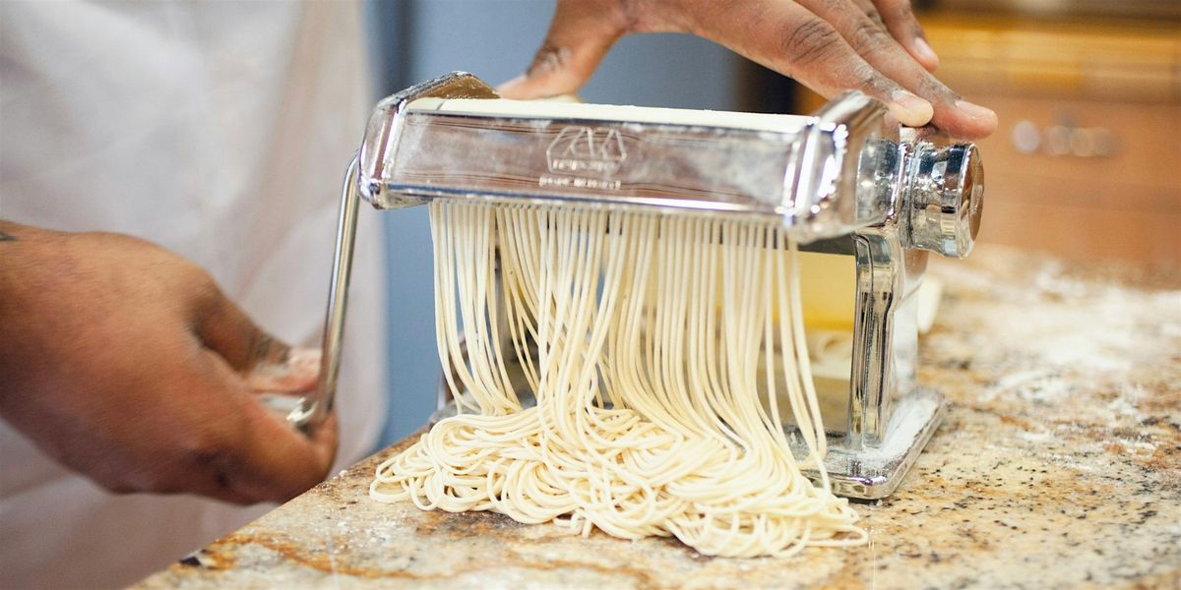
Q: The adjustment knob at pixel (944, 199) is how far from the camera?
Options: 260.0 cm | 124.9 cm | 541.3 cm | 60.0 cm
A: 60.0 cm
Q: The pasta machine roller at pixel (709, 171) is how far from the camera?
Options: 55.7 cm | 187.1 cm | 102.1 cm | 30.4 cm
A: 55.7 cm
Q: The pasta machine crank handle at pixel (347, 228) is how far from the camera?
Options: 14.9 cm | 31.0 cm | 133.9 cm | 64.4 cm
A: 64.4 cm
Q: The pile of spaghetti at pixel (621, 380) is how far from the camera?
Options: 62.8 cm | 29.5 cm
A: 62.8 cm
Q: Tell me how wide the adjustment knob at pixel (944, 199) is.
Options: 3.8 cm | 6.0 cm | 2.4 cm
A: 3.8 cm
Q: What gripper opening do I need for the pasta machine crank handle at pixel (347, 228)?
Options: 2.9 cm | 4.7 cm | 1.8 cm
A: 2.9 cm
